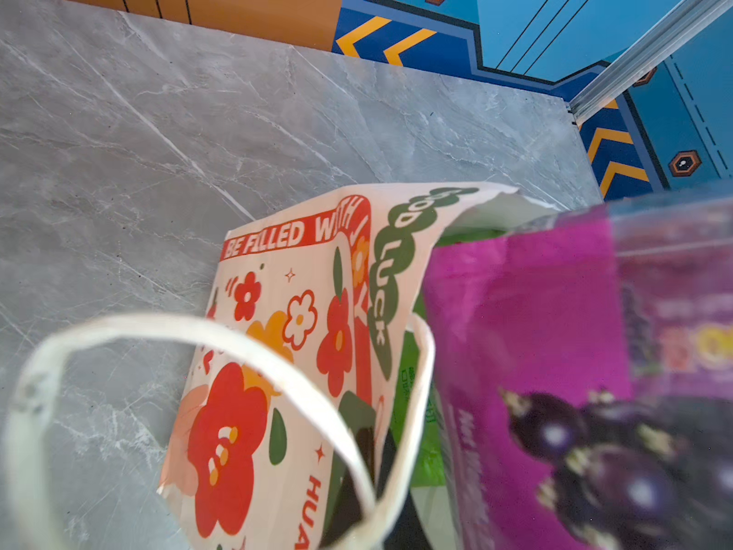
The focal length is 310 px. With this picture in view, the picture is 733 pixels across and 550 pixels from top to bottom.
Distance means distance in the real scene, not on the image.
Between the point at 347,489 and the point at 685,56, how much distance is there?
0.855 metres

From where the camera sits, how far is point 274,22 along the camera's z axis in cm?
45.1

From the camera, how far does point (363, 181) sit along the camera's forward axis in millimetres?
440

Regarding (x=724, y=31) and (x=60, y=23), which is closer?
(x=60, y=23)

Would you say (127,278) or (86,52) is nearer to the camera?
(127,278)

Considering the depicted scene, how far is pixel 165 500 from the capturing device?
0.917ft

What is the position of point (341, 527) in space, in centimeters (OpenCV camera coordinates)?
(-0.5, 4.8, 6.3)

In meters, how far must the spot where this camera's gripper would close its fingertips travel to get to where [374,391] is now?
0.018

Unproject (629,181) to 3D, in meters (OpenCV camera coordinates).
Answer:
(0.559, -0.185, 0.633)

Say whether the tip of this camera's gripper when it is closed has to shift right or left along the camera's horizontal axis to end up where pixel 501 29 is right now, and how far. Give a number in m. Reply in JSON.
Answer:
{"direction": "right", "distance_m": 0.232}

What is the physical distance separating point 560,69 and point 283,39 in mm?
547

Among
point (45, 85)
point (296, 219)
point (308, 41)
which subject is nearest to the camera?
point (296, 219)

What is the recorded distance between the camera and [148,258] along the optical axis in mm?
329

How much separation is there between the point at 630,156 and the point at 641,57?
0.171 metres

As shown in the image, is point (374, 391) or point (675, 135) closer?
point (374, 391)

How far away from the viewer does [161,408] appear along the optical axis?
0.299m

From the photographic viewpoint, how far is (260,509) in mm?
149

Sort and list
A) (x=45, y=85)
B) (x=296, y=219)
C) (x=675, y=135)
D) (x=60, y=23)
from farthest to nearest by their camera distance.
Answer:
(x=675, y=135) → (x=60, y=23) → (x=45, y=85) → (x=296, y=219)

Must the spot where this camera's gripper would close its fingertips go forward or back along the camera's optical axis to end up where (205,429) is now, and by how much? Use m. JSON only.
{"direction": "forward", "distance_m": 0.111}

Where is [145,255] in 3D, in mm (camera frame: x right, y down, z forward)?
(-231, -20, 329)

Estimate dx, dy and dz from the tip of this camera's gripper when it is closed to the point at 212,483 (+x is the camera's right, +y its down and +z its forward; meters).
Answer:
(-0.092, 0.065, 0.091)

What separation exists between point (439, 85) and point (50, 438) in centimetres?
66.2

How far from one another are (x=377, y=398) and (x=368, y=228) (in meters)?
0.055

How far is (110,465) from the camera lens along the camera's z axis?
278mm

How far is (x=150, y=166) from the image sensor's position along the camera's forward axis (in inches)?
13.94

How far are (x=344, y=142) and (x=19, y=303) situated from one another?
385 millimetres

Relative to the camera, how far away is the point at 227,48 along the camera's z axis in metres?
0.427
